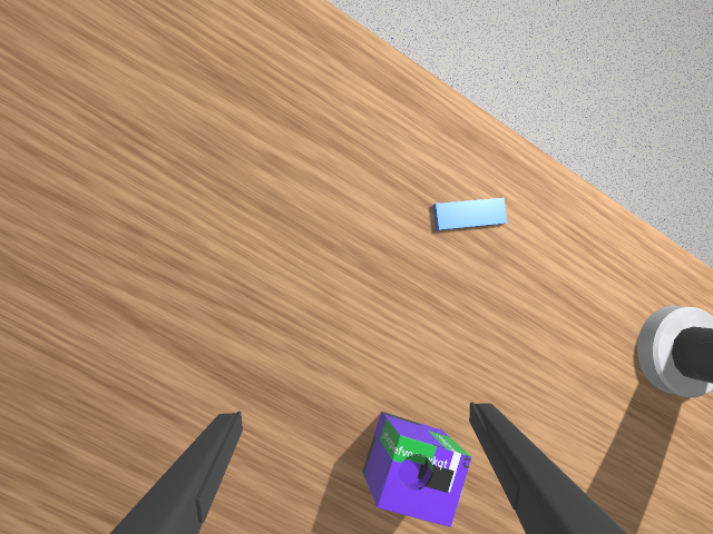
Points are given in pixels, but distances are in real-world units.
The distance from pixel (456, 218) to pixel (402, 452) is 0.205 m.
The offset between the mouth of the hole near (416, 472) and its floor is 0.011 m.
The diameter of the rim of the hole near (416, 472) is 0.027 m.
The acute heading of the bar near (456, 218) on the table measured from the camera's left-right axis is 7°.
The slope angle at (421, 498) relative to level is 0°.
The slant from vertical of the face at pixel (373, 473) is 0°.
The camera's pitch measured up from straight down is 11°.
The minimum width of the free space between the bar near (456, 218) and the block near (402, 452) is 0.172 m.
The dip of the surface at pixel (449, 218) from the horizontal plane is 0°.
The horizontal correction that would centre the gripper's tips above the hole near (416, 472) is 0.114 m.
